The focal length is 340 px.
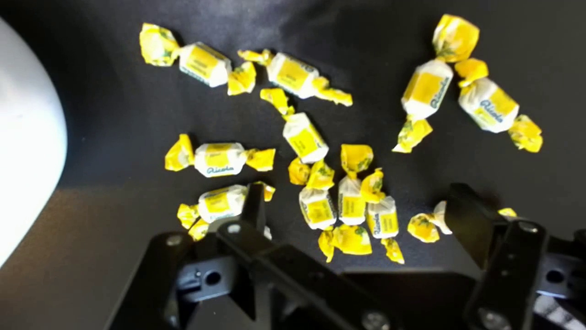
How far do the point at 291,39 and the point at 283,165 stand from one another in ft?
0.21

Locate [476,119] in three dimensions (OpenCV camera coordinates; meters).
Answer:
(0.084, -0.021, 0.155)

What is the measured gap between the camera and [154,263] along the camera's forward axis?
0.10m

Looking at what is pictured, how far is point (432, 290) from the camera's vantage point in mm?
89

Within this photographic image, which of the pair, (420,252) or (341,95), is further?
(420,252)

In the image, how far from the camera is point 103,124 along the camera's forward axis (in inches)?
7.15

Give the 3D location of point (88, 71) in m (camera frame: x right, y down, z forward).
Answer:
(-0.105, -0.048, 0.171)

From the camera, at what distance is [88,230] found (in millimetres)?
211

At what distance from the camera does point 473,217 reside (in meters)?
0.14

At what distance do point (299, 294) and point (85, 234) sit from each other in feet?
0.62

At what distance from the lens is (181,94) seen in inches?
6.75

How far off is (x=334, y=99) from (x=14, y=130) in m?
0.13

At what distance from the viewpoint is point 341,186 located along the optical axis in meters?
0.17

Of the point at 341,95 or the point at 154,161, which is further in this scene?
the point at 154,161

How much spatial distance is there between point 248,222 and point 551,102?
152 millimetres

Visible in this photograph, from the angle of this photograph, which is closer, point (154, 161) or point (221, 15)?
point (221, 15)

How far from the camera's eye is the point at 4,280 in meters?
0.23

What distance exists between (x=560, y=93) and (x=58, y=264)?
1.006 ft

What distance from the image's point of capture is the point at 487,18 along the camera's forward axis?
5.82 inches

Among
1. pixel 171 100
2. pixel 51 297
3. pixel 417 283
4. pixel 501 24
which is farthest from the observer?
pixel 51 297

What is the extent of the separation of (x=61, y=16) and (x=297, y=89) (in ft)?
0.39

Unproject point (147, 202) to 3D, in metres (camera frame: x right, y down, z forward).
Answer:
(-0.088, 0.022, 0.199)

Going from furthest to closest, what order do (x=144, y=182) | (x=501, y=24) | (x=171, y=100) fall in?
(x=144, y=182)
(x=171, y=100)
(x=501, y=24)
